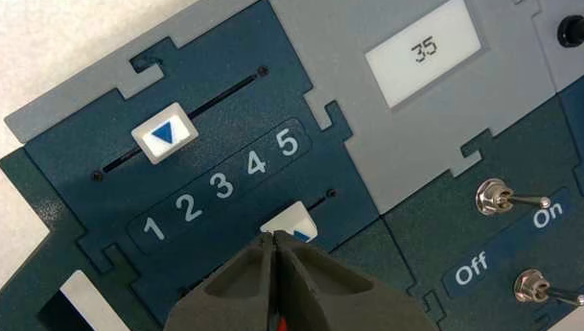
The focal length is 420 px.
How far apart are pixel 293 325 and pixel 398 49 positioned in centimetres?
11.7

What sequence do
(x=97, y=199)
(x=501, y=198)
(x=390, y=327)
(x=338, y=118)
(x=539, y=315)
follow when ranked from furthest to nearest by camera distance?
(x=539, y=315) > (x=501, y=198) > (x=338, y=118) > (x=97, y=199) > (x=390, y=327)

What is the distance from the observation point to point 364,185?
0.179 m

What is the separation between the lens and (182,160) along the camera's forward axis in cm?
15.0

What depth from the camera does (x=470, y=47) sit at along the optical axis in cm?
18.6

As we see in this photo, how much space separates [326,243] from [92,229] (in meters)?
0.093

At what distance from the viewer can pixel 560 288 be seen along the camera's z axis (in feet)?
0.731

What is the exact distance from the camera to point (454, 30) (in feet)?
0.598

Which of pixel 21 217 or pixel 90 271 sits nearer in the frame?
pixel 90 271

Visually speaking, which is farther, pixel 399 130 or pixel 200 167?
pixel 399 130

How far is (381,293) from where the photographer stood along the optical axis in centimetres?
8.9

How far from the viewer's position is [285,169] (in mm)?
164

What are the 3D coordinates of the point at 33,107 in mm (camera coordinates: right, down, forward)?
(-87, -19, 131)

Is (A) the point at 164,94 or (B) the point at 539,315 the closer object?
(A) the point at 164,94

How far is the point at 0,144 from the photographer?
203mm

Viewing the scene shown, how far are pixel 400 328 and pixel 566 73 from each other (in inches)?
7.10

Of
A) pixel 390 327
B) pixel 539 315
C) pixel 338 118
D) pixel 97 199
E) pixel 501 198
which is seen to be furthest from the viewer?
pixel 539 315

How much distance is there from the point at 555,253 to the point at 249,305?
0.194 m

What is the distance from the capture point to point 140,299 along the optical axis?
0.502 feet

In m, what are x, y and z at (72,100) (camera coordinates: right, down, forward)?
(-0.075, -0.022, 0.134)

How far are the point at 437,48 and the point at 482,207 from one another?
0.075m

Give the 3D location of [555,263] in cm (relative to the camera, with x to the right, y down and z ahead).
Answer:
(13.0, 4.9, 21.9)

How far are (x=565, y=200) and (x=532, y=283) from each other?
43 millimetres
